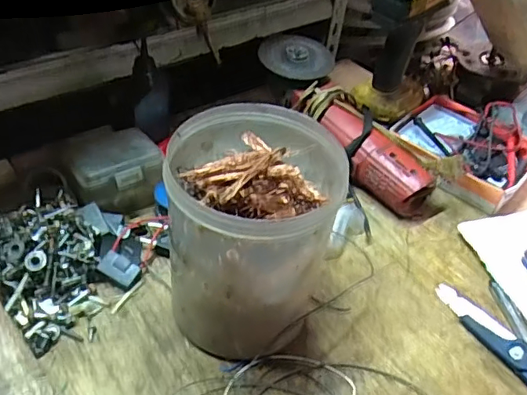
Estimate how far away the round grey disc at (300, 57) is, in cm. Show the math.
Opposite edges: (257, 53), (334, 62)
Actual size: about 9.9 cm
Size in pixels = sqrt((334 - 257)^2 + (62 - 53)^2) = 78 px
Focal length: about 540 px
Depth = focal length * actual size / size in pixels = 540 * 9.9 / 78 = 68.5 cm
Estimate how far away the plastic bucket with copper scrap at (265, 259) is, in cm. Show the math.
Opposite edges: (249, 103), (249, 359)
Actual size: about 21.8 cm
Size in pixels = 359 - 103 = 256 px
Depth = focal length * actual size / size in pixels = 540 * 21.8 / 256 = 46.0 cm
